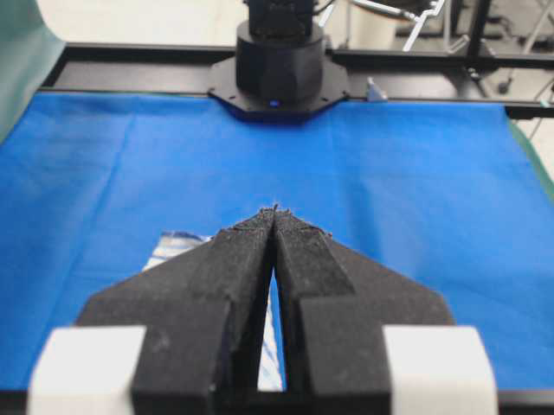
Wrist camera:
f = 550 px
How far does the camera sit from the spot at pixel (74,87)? The z-distance from the camera to the spot at pixel (74,87) is 87.7 cm.
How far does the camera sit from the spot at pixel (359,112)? The z-distance from the camera to the spot at pixel (359,112) is 81.7 cm.
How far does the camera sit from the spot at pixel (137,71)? The z-distance from the camera to the spot at pixel (137,71) is 94.0 cm.
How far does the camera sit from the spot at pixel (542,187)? The z-distance from the camera to the spot at pixel (542,187) is 68.8 cm.
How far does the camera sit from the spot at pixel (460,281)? The z-distance from the camera to the spot at pixel (460,281) is 11.0 cm.
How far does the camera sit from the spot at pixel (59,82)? The z-distance from the camera to the spot at pixel (59,82) is 89.8 cm.
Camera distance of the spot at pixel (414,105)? In this image, the depth of the spot at pixel (414,105) is roughly 82.4 cm.
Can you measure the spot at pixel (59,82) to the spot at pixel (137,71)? A straight line from the spot at pixel (59,82) to the spot at pixel (137,71) would be 12.8 cm long.
